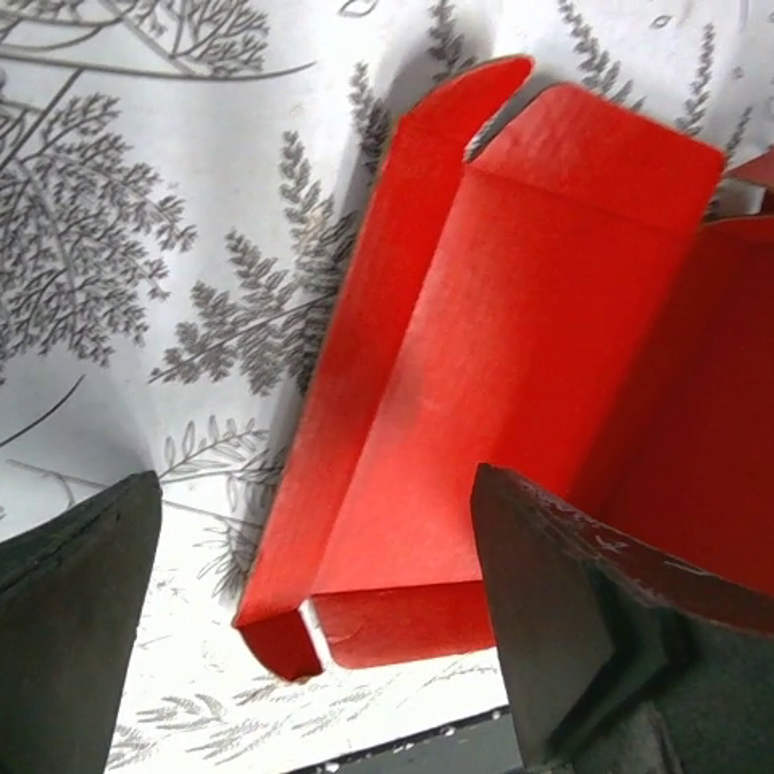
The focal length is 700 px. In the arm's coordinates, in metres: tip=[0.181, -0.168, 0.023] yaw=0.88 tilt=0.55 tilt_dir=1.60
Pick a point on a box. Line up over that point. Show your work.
Box: pixel (540, 323)
Spot straight below the gripper: (294, 454)
Error right in the picture ≈ 0.068 m
Error up in the picture ≈ 0.020 m
Picture right, in the arm's axes = (cos(yaw), sin(yaw)) = (cos(0.88), sin(0.88)) = (0.637, 0.771)
Picture up, in the arm's axes = (-sin(yaw), cos(yaw)) = (-0.771, 0.637)
Move = error right · picture right + error up · picture up = 0.068 · (0.637, 0.771) + 0.020 · (-0.771, 0.637) = (0.028, 0.065) m
New position = tip + move = (0.181, -0.168) + (0.028, 0.065) = (0.209, -0.103) m
Distance to move = √(0.028² + 0.065²) = 0.071 m
Lined up already (within 0.02 m)? 0.071 ≥ 0.02, so no
